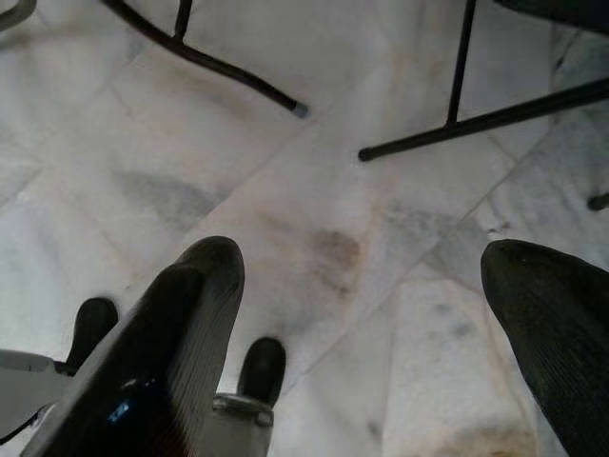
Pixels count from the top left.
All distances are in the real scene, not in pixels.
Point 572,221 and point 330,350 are 49.4 centimetres apart.
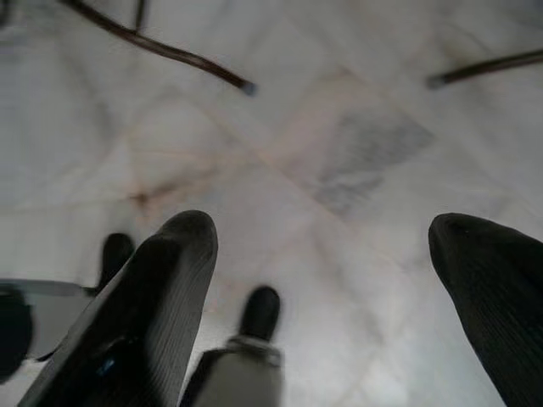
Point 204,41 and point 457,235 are 83.5 centimetres apart.
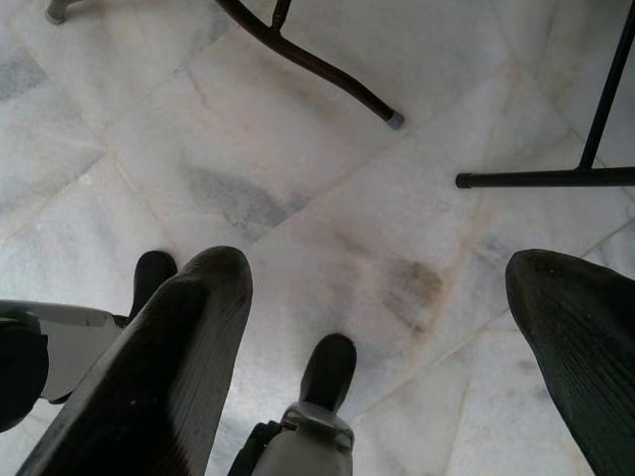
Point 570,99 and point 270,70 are 49.4 centimetres apart.
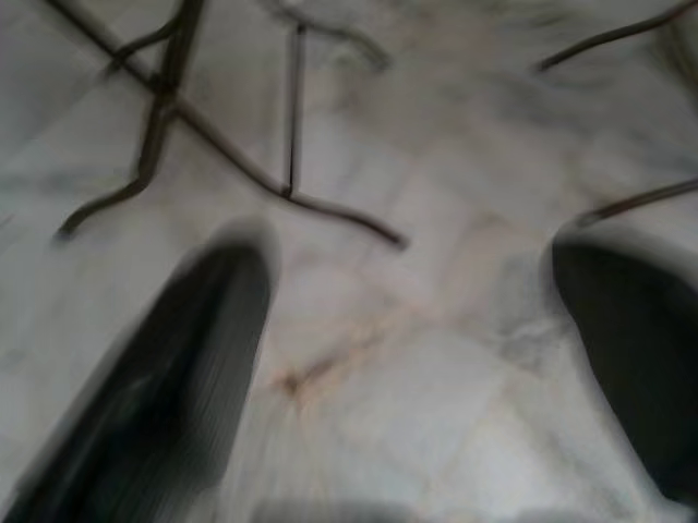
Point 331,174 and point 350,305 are 28.0 centimetres apart.
